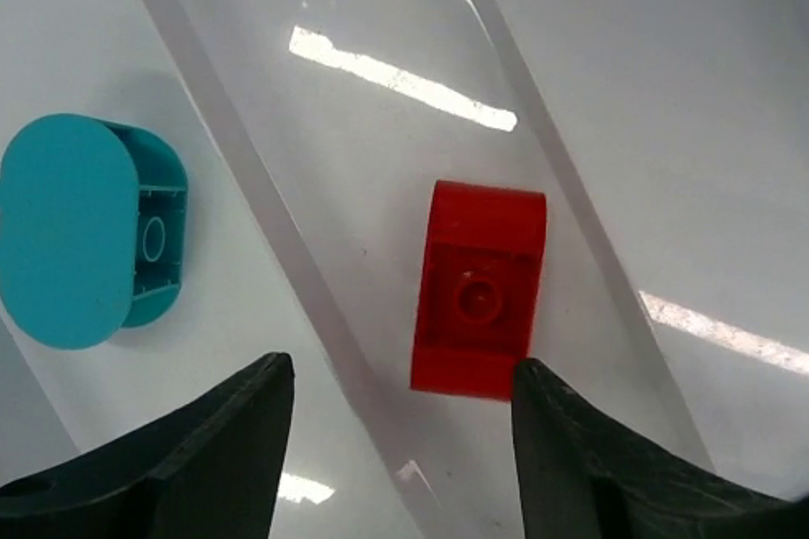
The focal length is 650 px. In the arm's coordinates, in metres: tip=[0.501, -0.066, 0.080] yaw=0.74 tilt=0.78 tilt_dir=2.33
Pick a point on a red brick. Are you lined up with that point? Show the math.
Red brick: at (477, 290)
Where the gripper would land if lowered vertically: (406, 334)
Error right in the image ≈ 0.020 m
Error up in the image ≈ 0.016 m
Image right, in the arm's axes = (cos(yaw), sin(yaw)) = (cos(0.74), sin(0.74)) = (0.738, 0.674)
Image up, in the arm's axes = (-sin(yaw), cos(yaw)) = (-0.674, 0.738)
Move = error right × image right + error up × image up = 0.020 × (0.738, 0.674) + 0.016 × (-0.674, 0.738) = (0.004, 0.025) m
Goal = tip + move = (0.501, -0.066) + (0.004, 0.025) = (0.505, -0.041) m
Distance to move = √(0.004² + 0.025²) = 0.025 m
Lined up (within 0.02 m)? 0.025 ≥ 0.02, so no
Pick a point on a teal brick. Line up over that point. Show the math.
Teal brick: at (79, 229)
Where the gripper would land if lowered vertically: (406, 334)
Error right in the image ≈ -0.086 m
Error up in the image ≈ 0.032 m
Image right, in the arm's axes = (cos(yaw), sin(yaw)) = (cos(0.74), sin(0.74)) = (0.738, 0.674)
Image up, in the arm's axes = (-sin(yaw), cos(yaw)) = (-0.674, 0.738)
Move = error right × image right + error up × image up = -0.086 × (0.738, 0.674) + 0.032 × (-0.674, 0.738) = (-0.085, -0.034) m
Goal = tip + move = (0.501, -0.066) + (-0.085, -0.034) = (0.416, -0.100) m
Distance to move = √((-0.085)² + (-0.034)²) = 0.092 m
Lined up before the move (within 0.02 m)? 0.092 ≥ 0.02, so no
